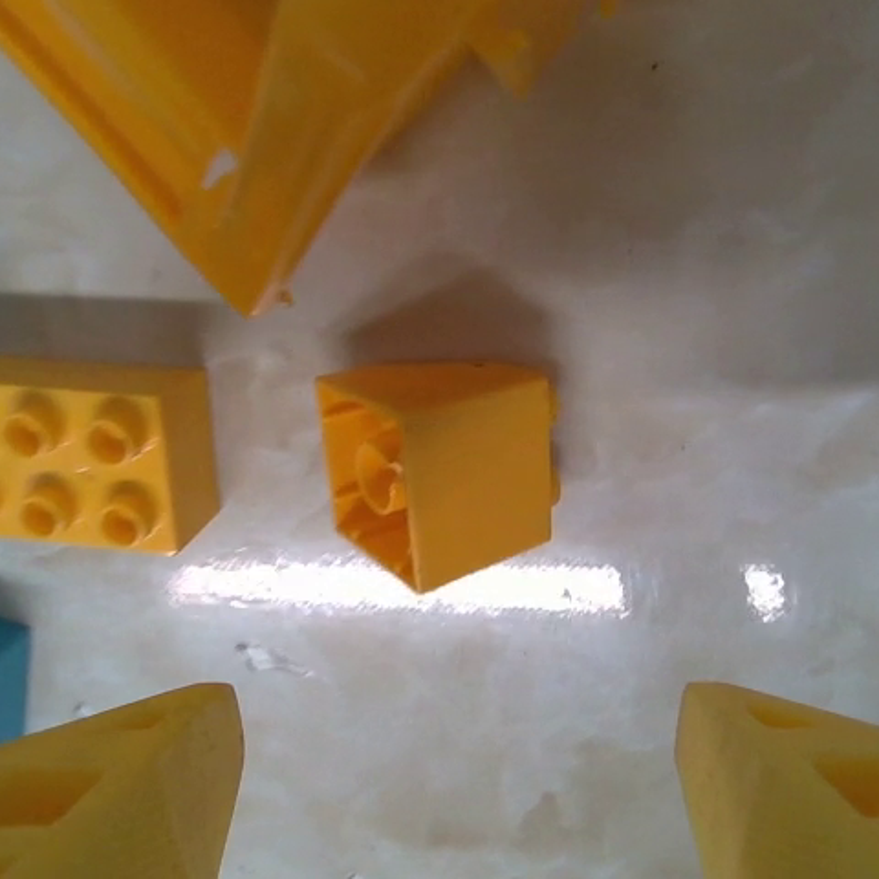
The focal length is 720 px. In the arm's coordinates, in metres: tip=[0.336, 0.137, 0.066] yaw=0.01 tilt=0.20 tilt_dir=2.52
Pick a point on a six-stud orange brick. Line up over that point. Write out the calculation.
Six-stud orange brick: at (66, 453)
Spot straight below the gripper: (501, 532)
Offset right in the picture ≈ -0.078 m
Offset up in the picture ≈ 0.021 m
Picture right, in the arm's axes = (cos(yaw), sin(yaw)) = (cos(0.01), sin(0.01)) = (1.000, 0.010)
Picture up, in the arm's axes = (-sin(yaw), cos(yaw)) = (-0.010, 1.000)
Move = offset right · picture right + offset up · picture up = -0.078 · (1.000, 0.010) + 0.021 · (-0.010, 1.000) = (-0.078, 0.020) m
New position = tip + move = (0.336, 0.137) + (-0.078, 0.020) = (0.258, 0.157) m
Distance to move = √((-0.078)² + 0.020²) = 0.081 m
Lined up before the move (within 0.02 m)? 0.081 ≥ 0.02, so no
